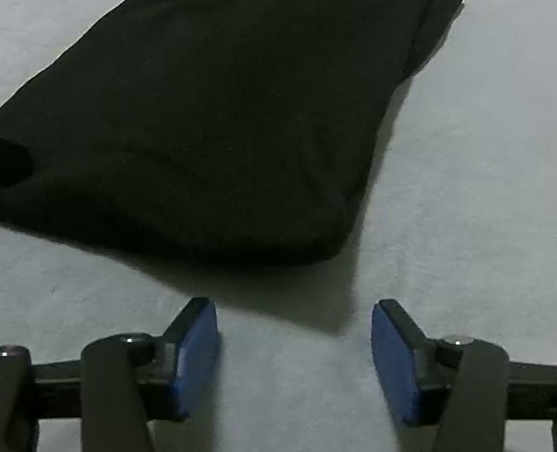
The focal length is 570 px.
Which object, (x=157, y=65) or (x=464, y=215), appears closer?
(x=464, y=215)

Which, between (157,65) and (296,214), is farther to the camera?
(157,65)

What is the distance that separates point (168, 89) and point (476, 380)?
20.2 centimetres

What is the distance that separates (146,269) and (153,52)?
0.143 meters

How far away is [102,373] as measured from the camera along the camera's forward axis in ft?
0.281

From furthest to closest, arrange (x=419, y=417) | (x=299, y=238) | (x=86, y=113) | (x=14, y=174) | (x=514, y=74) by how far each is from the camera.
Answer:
(x=514, y=74) > (x=86, y=113) > (x=14, y=174) > (x=299, y=238) > (x=419, y=417)

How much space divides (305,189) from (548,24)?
26.2 cm

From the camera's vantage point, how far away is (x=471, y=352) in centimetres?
9.2

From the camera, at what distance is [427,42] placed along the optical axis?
0.307m

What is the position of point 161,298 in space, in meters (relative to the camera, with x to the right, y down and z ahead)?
(-0.035, 0.022, 0.171)

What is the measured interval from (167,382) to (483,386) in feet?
0.163

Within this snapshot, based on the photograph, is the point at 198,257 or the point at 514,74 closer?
the point at 198,257

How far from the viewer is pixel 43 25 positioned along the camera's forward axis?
0.376 m

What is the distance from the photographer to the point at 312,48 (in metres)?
0.274

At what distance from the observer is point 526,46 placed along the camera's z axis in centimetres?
31.0

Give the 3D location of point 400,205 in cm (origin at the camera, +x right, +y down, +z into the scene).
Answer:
(4.3, -0.7, 20.2)

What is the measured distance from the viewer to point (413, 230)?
0.627 feet

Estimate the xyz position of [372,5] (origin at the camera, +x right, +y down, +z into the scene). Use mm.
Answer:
(54, -127, 311)

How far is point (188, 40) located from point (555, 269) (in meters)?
0.211

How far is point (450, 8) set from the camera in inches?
13.55

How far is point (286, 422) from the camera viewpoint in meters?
0.137

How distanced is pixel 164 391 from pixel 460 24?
1.067 feet

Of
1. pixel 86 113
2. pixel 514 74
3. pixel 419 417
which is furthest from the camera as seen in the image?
pixel 514 74
